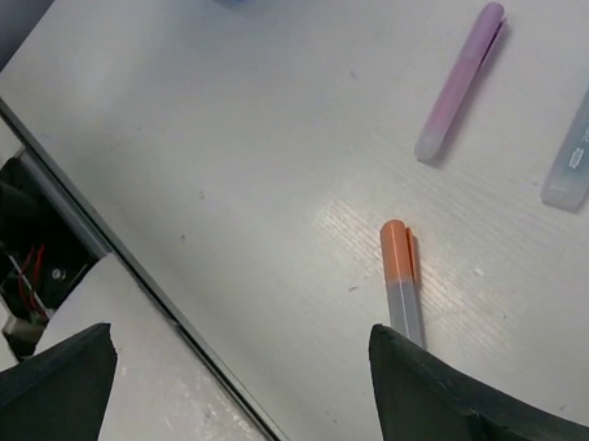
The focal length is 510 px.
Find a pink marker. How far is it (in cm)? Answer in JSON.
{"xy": [488, 26], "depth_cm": 34.8}
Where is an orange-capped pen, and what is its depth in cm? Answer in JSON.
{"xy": [399, 248], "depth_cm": 33.5}
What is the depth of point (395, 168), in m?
0.370
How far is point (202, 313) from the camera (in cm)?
41.3
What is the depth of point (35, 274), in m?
0.499
